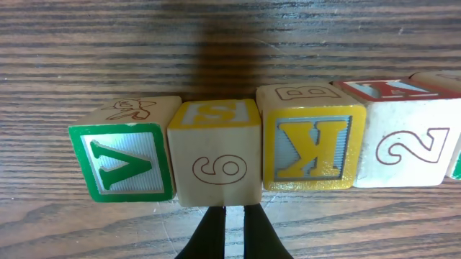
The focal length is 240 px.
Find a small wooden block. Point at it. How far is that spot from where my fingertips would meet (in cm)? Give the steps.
Where the fingertips would meet: pixel (229, 212), depth ≈ 9.5 cm
Small wooden block: pixel (314, 117), depth ≈ 6.9 cm
Ahead = object depth - fingertip depth = 6.9 - 9.5 = -2.6 cm
Right of the fingertips ≈ 2.5 cm
Down from the fingertips ≈ -3.7 cm
Straight-line distance = √(ahead² + right² + down²) = √((-2.6)² + 2.5² + (-3.7)²) = 5.2 cm
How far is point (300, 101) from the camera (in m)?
0.072
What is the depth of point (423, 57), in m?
0.090
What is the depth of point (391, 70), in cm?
9.2
